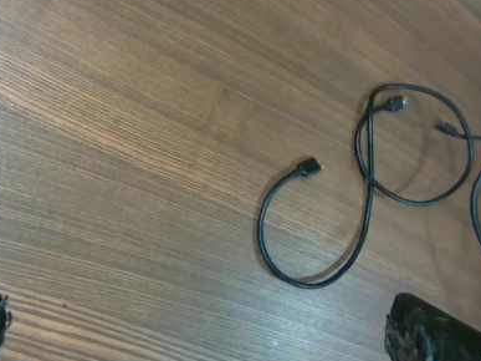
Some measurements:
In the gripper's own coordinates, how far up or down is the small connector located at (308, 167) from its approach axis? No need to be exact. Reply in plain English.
For the arm to point straight at the small connector located at (308, 167), its up/down shift in the tool frame is 108 mm down.
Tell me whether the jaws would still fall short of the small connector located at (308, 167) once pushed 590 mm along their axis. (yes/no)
No
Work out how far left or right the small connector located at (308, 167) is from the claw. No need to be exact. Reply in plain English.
In the left-right direction, the small connector located at (308, 167) is displaced from the claw by 109 mm right.
